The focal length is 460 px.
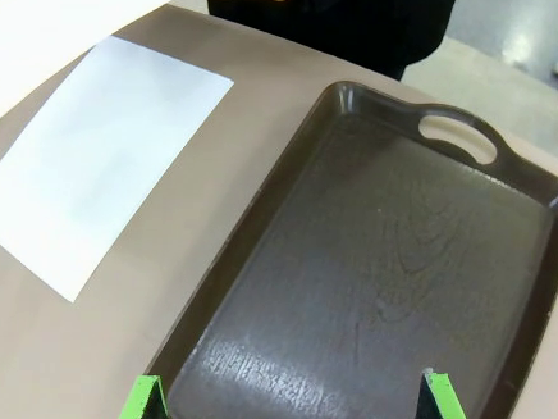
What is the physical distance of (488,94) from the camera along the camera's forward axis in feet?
5.342

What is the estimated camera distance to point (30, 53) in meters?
0.331

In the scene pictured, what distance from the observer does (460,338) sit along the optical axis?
37.5 cm

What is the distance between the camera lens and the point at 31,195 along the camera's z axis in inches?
18.85

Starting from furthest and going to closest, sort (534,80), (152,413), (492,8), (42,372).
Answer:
(492,8), (534,80), (42,372), (152,413)

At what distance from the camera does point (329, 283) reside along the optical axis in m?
0.406

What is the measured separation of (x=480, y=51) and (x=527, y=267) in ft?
5.307

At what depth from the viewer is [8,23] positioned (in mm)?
348

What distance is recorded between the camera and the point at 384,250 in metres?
0.415

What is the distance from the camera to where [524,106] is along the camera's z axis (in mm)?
1601

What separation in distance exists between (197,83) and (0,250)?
0.971 ft

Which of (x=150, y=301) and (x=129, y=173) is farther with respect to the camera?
(x=129, y=173)

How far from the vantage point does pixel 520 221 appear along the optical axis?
41.6 centimetres

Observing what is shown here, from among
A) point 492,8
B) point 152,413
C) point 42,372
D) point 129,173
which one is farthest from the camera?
point 492,8

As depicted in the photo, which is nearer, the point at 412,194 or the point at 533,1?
the point at 412,194

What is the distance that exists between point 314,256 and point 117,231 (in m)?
0.200

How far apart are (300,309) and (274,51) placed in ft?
1.008

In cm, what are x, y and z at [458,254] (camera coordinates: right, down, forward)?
(16.8, 4.0, 40.7)

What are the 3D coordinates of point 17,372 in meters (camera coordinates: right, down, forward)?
(-0.268, 0.160, 0.396)

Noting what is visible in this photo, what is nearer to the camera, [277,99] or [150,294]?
[150,294]

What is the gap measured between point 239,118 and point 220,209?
10.9 cm

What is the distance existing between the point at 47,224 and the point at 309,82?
0.329 m

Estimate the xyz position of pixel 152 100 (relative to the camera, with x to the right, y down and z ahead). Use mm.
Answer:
(-146, -128, 516)
